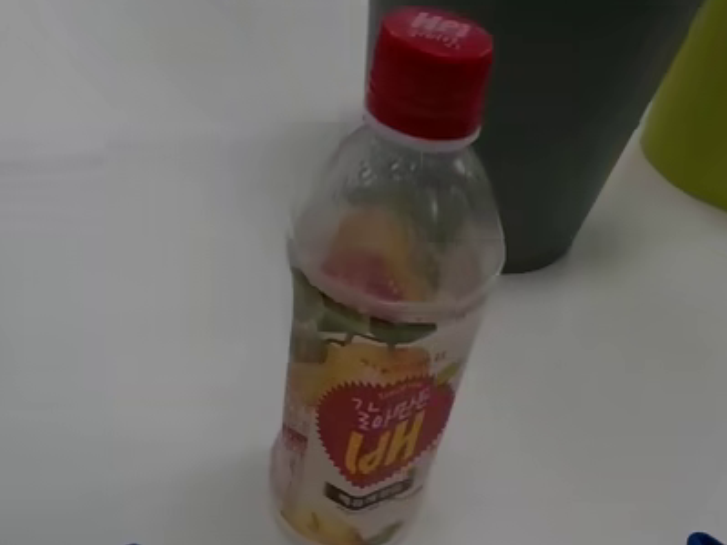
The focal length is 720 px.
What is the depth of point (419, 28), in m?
0.181
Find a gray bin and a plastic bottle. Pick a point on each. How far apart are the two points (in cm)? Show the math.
Gray bin: at (545, 0), depth ≈ 32.7 cm
Plastic bottle: at (383, 303), depth ≈ 20.4 cm
Difference across the image ≈ 16.3 cm
Depth difference = 32.7 − 20.4 = 12.3 cm
Distance = √(difference across the image² + depth difference²) = √(16.3² + 12.3²) = 20.4 cm
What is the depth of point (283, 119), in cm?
53.6
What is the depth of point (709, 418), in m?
0.406
